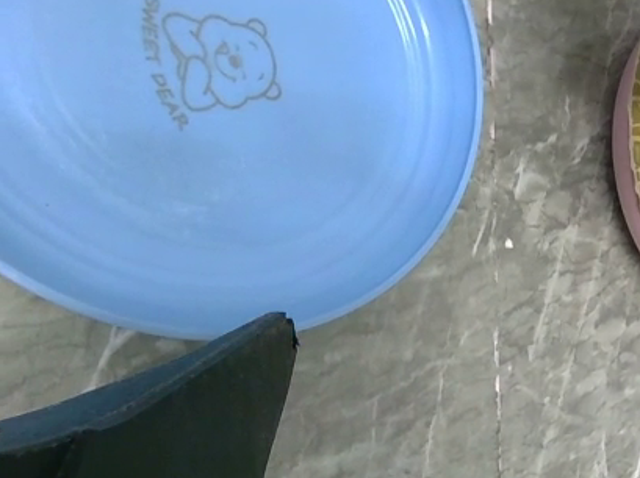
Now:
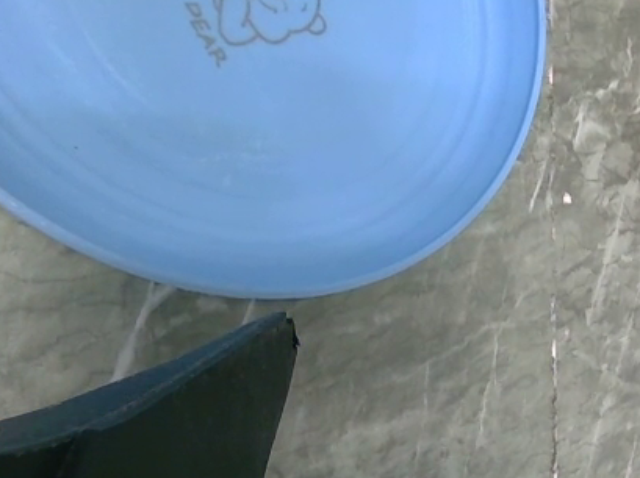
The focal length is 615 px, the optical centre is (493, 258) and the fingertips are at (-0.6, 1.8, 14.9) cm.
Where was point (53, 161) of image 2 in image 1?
[25, 217]
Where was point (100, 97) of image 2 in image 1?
[71, 159]
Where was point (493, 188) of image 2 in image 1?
[437, 232]
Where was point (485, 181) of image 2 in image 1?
[427, 230]
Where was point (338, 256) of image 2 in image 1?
[289, 300]
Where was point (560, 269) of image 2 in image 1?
[503, 309]
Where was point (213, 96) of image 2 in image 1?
[175, 156]
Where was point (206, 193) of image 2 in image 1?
[166, 244]
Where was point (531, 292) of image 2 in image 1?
[474, 331]
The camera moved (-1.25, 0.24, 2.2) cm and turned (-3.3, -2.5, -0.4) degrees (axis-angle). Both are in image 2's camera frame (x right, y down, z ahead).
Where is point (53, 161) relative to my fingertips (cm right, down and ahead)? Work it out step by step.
In image 1: (25, 217)
Lens distortion: small
Corrected for the turn = (25, 217) rotated by (3.3, 2.5, 0.4) degrees = (64, 180)
Shift in y = 180 − 161 = 19 px
Pixels from centre = 180 − 258 = -78 px
Depth = (focal length × move down − pixels from centre × move ahead) ÷ shift = (615 × 0.24 − (-78) × 2.2) ÷ 19 = (147.6 − (-171.6)) ÷ 19 = 319.2 ÷ 19 = 16.8 cm
Right of the camera ≈ -12.2 cm
Down from the camera ≈ -2.7 cm
Offset = (right, down, depth) − fingertips = (-12.2, -2.7, 16.8) − (-0.6, 1.8, 14.9) = (-11.6, -4.5, 1.9) cm
Between the fingers? no
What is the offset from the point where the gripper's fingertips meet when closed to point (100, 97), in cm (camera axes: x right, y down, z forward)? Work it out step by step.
In image 1: (71, 159)
Lens distortion: small
Corrected for the turn = (71, 159) rotated by (3.3, 2.5, 0.4) degrees = (106, 123)
Shift in y = 123 − 97 = 26 px
Pixels from centre = 123 − 258 = -135 px
Depth = (focal length × move down − pixels from centre × move ahead) ÷ shift = (615 × 0.24 − (-135) × 2.2) ÷ 26 = (147.6 − (-297)) ÷ 26 = 444.6 ÷ 26 = 17.1 cm
Right of the camera ≈ -11.1 cm
Down from the camera ≈ -4.6 cm
Offset = (right, down, depth) − fingertips = (-11.1, -4.6, 17.1) − (-0.6, 1.8, 14.9) = (-10.5, -6.4, 2.2) cm
Between the fingers? no
